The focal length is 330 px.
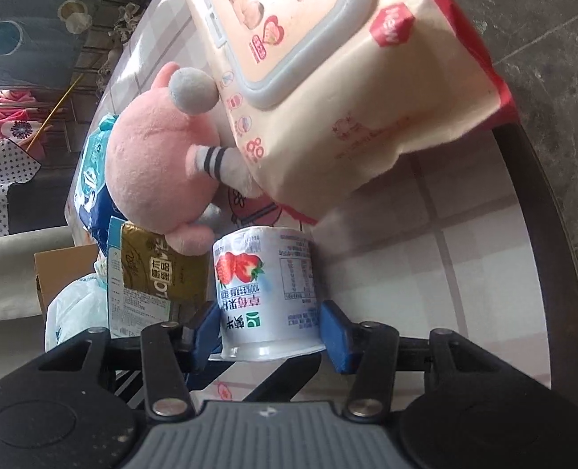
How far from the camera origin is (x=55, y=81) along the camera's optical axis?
1.239 meters

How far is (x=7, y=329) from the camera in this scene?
798mm

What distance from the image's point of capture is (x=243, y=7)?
9.2 cm

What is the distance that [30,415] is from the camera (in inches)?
1.64

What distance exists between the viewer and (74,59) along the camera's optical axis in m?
1.159

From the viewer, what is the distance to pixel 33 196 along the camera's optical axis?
108.2cm

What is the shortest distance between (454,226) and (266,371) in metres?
0.145

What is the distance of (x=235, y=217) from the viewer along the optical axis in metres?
0.206

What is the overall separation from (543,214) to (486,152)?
1.17 inches

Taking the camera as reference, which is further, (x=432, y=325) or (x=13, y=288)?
(x=13, y=288)

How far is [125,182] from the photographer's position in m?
0.175

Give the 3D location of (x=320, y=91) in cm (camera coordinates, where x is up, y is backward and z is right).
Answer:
(3.7, -8.1, 0.9)

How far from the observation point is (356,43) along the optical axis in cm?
6.9

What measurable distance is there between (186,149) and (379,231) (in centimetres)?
11.2

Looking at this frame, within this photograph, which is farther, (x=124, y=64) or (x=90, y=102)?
(x=90, y=102)

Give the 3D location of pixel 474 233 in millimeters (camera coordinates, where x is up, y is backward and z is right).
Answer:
(0, -106, 67)

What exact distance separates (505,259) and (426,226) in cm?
3.3

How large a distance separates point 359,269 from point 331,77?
0.087m

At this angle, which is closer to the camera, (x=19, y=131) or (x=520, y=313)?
(x=520, y=313)

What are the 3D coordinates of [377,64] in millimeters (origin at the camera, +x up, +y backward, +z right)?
(40, -69, 21)

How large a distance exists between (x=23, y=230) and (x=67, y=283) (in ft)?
3.084

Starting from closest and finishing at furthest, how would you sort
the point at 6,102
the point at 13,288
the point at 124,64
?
1. the point at 124,64
2. the point at 13,288
3. the point at 6,102

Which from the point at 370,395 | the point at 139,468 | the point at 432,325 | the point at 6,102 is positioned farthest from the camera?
the point at 6,102
